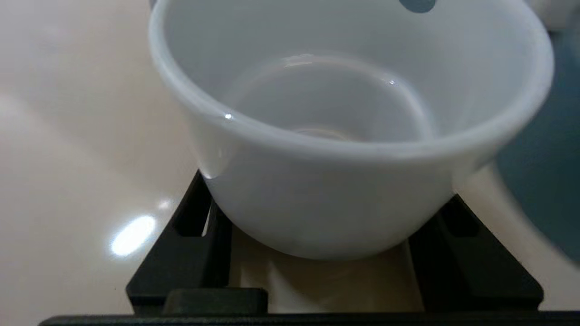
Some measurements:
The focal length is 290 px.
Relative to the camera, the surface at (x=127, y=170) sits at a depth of 12.2 centimeters.
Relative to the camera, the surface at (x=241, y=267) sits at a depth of 10.4 centimeters.
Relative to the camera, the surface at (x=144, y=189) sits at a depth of 11.7 centimeters.
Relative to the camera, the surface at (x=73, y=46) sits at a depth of 16.2 centimeters.
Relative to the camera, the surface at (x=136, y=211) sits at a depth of 11.3 centimeters.
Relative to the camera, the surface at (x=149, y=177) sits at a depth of 12.0 centimeters.
